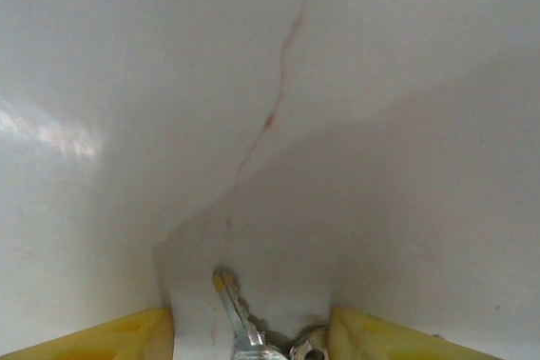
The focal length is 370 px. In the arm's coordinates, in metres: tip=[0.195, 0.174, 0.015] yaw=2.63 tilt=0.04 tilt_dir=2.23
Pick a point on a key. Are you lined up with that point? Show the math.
Key: pixel (237, 322)
Going straight down, the gripper lands at: (252, 327)
Gap right in the picture: about -0.004 m
Gap up in the picture: about 0.003 m
Picture right, in the arm's axes = (cos(yaw), sin(yaw)) = (cos(2.63), sin(2.63)) = (-0.872, 0.490)
Picture up, in the arm's axes = (-sin(yaw), cos(yaw)) = (-0.490, -0.872)
Move = gap right * picture right + gap up * picture up = -0.004 * (-0.872, 0.490) + 0.003 * (-0.490, -0.872) = (0.002, -0.005) m
Target = tip + move = (0.195, 0.174) + (0.002, -0.005) = (0.197, 0.169) m
Distance to move = sqrt(0.002^2 + (-0.005)^2) = 0.005 m
Lined up (within 0.02 m)? 0.005 < 0.02, so yes
